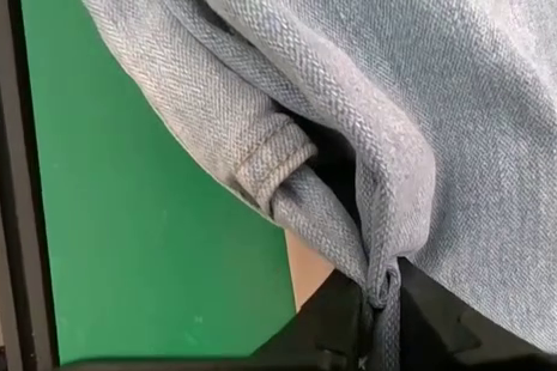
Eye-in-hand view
Prompt: sideways and vertical correction to aim the gripper at the light blue garment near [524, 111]? I need it in cm.
Response: right: 5.0; up: 4.4

Prompt: find the forward offset of the light blue garment from the fingertips along the approach axis
I need it in cm.
Response: 3.4

